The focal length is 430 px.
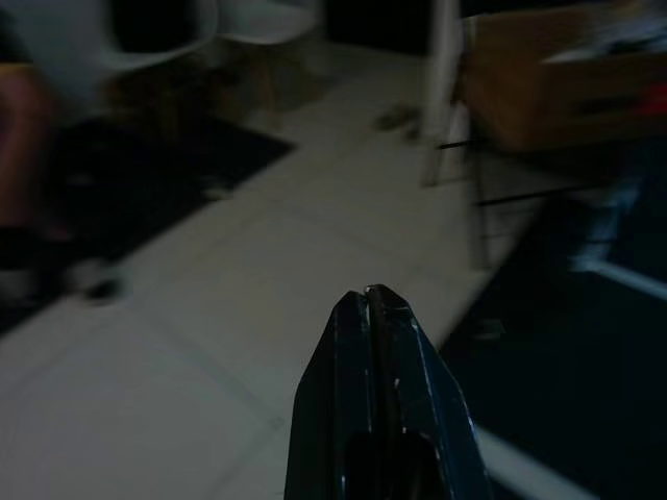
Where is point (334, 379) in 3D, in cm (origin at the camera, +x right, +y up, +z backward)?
(0.0, -2.2, -7.0)

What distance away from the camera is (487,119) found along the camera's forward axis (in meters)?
0.931

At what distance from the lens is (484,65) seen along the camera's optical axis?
910 millimetres

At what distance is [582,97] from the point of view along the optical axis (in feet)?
2.703

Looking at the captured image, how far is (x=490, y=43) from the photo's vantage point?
2.892ft

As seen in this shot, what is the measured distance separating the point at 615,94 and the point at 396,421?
99.4 cm

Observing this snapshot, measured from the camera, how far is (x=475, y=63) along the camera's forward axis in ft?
3.072

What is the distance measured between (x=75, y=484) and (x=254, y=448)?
34.9 centimetres

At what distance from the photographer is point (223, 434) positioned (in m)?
0.882

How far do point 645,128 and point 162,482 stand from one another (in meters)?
1.212

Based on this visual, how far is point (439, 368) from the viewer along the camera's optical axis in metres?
0.077

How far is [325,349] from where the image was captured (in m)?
0.081

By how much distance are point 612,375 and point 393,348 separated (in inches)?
40.15

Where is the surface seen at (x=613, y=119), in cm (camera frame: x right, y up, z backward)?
(56.4, 26.0, -86.3)

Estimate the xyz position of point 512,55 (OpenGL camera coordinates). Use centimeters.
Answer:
(34.6, 37.6, -83.5)

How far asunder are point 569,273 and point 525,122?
0.468 m

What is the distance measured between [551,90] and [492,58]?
148 millimetres

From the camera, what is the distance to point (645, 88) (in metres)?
0.837
